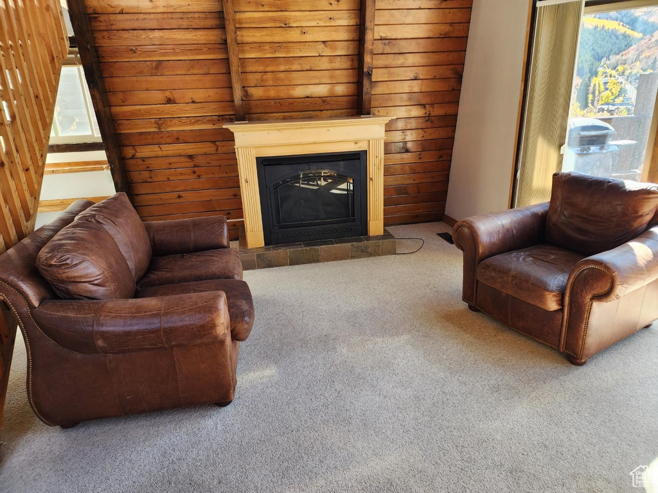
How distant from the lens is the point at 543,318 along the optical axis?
91.7 inches

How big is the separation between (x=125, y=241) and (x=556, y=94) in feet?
10.2

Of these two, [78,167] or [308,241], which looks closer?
[308,241]

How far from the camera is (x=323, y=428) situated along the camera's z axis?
188 centimetres

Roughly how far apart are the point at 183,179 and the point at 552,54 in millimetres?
3225

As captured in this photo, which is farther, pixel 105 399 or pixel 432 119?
pixel 432 119

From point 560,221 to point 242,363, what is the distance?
2173 millimetres

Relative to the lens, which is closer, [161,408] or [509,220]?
[161,408]

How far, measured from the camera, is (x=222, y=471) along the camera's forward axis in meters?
1.68

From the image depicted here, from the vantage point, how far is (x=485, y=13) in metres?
3.64

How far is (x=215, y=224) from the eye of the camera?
2.94 m

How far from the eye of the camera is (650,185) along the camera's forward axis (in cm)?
239

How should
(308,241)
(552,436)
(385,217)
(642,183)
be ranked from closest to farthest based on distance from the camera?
(552,436)
(642,183)
(308,241)
(385,217)

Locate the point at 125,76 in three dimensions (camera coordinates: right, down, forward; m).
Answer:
(-1.68, -1.40, 3.49)

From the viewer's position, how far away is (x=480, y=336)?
2561 mm

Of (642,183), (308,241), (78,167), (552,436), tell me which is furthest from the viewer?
(78,167)

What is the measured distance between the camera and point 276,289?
10.9 feet

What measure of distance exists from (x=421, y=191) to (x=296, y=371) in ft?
9.54

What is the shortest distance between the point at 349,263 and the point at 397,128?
1466mm

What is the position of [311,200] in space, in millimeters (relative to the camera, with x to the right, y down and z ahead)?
(-161, -417, 3848)

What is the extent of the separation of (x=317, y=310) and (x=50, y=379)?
1601mm

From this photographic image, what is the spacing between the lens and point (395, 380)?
2.18 metres

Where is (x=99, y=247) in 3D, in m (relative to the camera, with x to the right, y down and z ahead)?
(-1.08, 0.00, 2.00)
